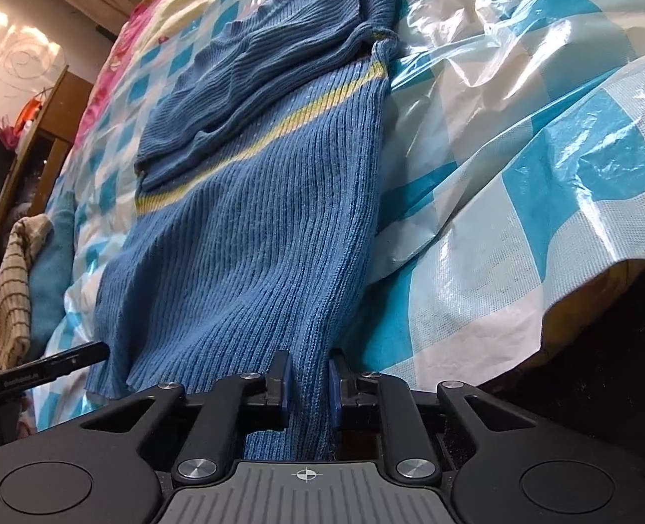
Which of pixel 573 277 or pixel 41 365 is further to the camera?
pixel 41 365

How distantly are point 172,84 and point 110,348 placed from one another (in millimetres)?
411

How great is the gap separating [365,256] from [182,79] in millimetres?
424

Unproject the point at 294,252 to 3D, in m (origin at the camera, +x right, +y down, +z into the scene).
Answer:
(-0.015, -0.005, 0.196)

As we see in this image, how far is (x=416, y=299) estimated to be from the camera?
0.15 meters

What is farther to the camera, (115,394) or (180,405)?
(115,394)

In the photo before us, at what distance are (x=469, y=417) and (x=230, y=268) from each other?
0.19m

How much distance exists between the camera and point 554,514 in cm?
3.9

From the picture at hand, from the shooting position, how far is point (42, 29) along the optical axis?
150.8cm

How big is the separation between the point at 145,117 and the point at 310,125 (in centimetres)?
40.6

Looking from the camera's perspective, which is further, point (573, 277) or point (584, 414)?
point (584, 414)

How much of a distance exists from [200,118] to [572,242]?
0.35 meters

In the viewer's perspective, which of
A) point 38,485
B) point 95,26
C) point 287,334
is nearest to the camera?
point 38,485

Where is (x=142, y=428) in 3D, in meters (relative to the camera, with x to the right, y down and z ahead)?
(-0.036, 0.034, 0.064)

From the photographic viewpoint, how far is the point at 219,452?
60 mm

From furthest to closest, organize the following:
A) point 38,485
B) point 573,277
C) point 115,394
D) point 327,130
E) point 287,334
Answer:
1. point 115,394
2. point 327,130
3. point 287,334
4. point 573,277
5. point 38,485

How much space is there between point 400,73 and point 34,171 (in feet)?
5.31

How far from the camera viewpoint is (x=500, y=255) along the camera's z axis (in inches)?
4.64

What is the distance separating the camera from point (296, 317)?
0.17 metres

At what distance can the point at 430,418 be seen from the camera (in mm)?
83

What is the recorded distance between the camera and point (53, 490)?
0.132ft

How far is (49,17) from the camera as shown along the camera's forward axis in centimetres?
153.4

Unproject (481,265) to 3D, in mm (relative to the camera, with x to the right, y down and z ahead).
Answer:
(57, 1, 125)
